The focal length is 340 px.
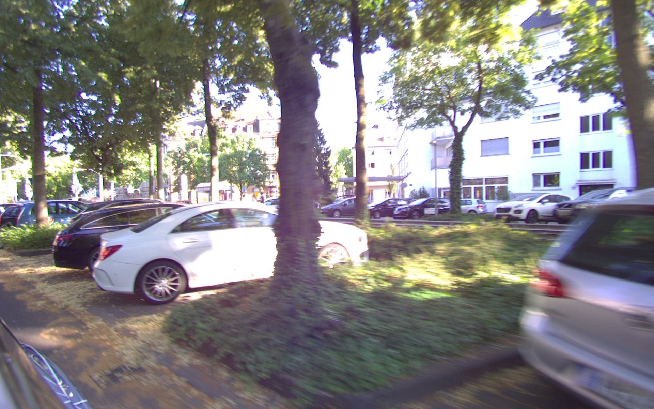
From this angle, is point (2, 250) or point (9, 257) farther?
point (2, 250)

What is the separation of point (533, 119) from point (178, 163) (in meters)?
66.3

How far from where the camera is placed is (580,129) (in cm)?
2638

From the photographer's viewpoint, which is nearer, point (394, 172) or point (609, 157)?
point (609, 157)

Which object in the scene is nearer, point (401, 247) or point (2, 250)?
point (401, 247)

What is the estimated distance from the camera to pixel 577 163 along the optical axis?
26.4 metres

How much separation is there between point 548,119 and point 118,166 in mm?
32040

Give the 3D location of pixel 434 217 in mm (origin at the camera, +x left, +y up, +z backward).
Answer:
(-5884, -730, -17773)

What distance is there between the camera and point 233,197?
5.64m

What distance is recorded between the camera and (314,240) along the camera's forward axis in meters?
5.66

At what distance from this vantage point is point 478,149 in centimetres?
3132

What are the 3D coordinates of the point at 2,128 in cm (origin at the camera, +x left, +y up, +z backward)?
(1555, 355, -1652)

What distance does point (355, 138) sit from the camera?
76.5 m

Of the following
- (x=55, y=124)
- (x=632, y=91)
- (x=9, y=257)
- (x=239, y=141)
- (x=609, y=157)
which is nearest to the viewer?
(x=632, y=91)

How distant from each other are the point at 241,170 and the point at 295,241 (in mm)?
57631

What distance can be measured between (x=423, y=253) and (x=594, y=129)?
90.7ft

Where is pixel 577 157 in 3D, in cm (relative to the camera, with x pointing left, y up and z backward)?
(-1983, 342, -2636)

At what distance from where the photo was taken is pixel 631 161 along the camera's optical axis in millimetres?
24287

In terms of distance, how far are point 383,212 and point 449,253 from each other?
16.5m

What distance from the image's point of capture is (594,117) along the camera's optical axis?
25868mm

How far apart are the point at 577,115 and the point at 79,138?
3504 cm

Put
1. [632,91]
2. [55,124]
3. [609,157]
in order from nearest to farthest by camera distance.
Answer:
[632,91] → [55,124] → [609,157]

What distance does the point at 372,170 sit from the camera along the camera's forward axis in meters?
74.0
